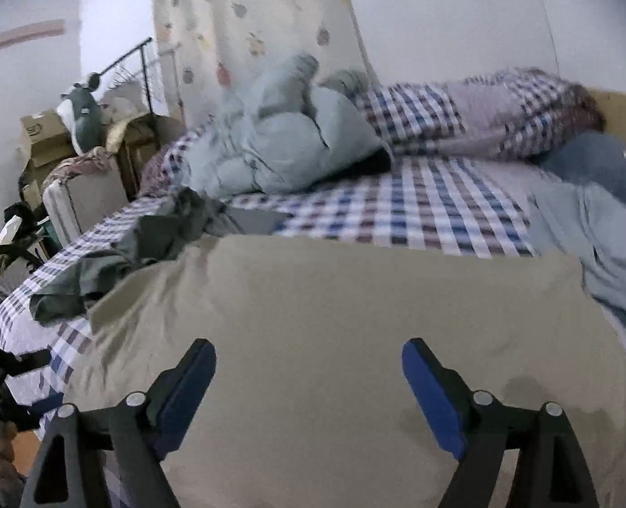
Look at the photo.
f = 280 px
the checkered bed sheet at (405, 215) camera range (cm):
43.2
the beige garment at (337, 349) depth from viewpoint (cm):
20.7
camera range to the spot at pixel (245, 330) (cm):
23.3
the spot at pixel (116, 247) range from camera (cm):
35.0
